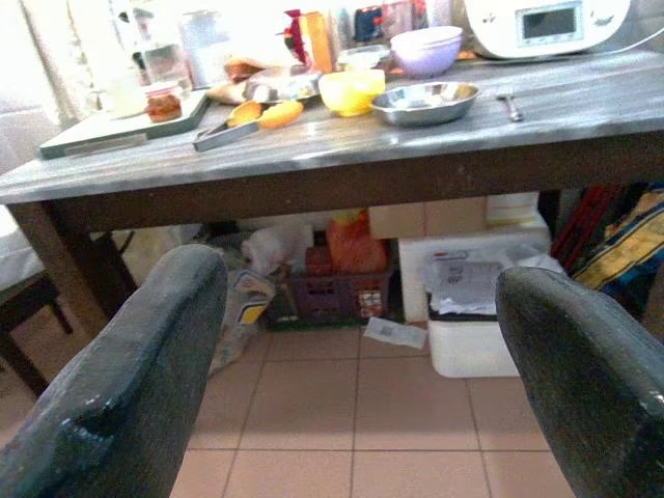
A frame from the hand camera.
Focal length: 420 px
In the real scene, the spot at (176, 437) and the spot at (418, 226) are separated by 108 centimetres, point to point.
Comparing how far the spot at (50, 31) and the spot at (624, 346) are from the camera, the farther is the spot at (50, 31).
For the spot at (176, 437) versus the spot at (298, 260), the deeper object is the spot at (298, 260).
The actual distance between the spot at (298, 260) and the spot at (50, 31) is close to 90 centimetres.
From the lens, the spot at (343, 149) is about 55 centimetres away.
